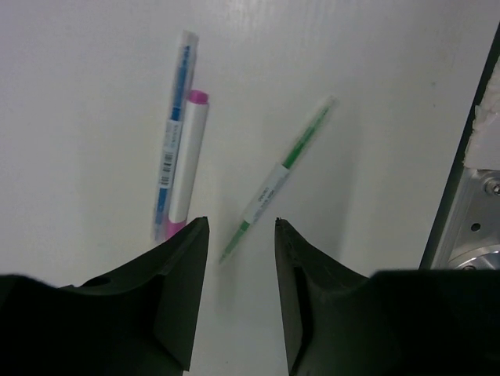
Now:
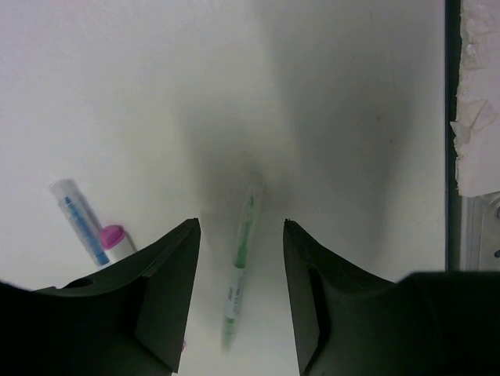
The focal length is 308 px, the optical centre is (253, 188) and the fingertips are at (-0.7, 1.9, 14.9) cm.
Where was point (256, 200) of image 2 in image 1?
[328, 111]
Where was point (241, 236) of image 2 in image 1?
[300, 139]
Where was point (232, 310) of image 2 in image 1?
[254, 214]
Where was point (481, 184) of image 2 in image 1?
[481, 159]
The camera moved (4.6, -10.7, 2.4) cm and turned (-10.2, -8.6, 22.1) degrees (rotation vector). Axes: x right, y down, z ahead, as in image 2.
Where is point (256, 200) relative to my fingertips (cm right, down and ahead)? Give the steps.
Same point in image 1: (328, 111)
Lens distortion: small
With the camera's turn undone = (328, 111) rotated by (10.2, 8.6, -22.1) degrees = (335, 10)
Parallax in y = 10 − 200 = -190 px
Pixels from centre = 10 − 188 = -178 px
Depth = (focal length × move down − pixels from centre × move ahead) ÷ parallax = (308 × (-10.7) − (-178) × 2.4) ÷ (-190) = (-3295.6 − (-427.2)) ÷ (-190) = -2868.4 ÷ (-190) = 15.1 cm
Right of the camera = (x − centre x) × depth ÷ focal length = (256 − 253) × 15.1 ÷ 308 = 0.1 cm
Down from the camera = (y − centre y) × depth ÷ focal length = (200 − 188) × 15.1 ÷ 308 = 0.6 cm
From the fingertips = (right, down, depth) − fingertips = (0.1, 0.6, 15.1) − (-0.7, 1.9, 14.9) = (0.8, -1.3, 0.2) cm
Would closing now pinch that exact spot? maybe
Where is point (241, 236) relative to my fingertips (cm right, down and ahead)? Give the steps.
Same point in image 1: (300, 139)
Lens distortion: small
With the camera's turn undone = (300, 139) rotated by (10.2, 8.6, -22.1) degrees = (316, 54)
Parallax in y = 54 − 236 = -182 px
Pixels from centre = 54 − 188 = -134 px
Depth = (focal length × move down − pixels from centre × move ahead) ÷ parallax = (308 × (-10.7) − (-134) × 2.4) ÷ (-182) = (-3295.6 − (-321.6)) ÷ (-182) = -2974 ÷ (-182) = 16.3 cm
Right of the camera = (x − centre x) × depth ÷ focal length = (241 − 253) × 16.3 ÷ 308 = -0.6 cm
Down from the camera = (y − centre y) × depth ÷ focal length = (236 − 188) × 16.3 ÷ 308 = 2.5 cm
From the fingertips = (right, down, depth) − fingertips = (-0.6, 2.5, 16.3) − (-0.7, 1.9, 14.9) = (0.1, 0.6, 1.4) cm
Would closing now pinch that exact spot? maybe
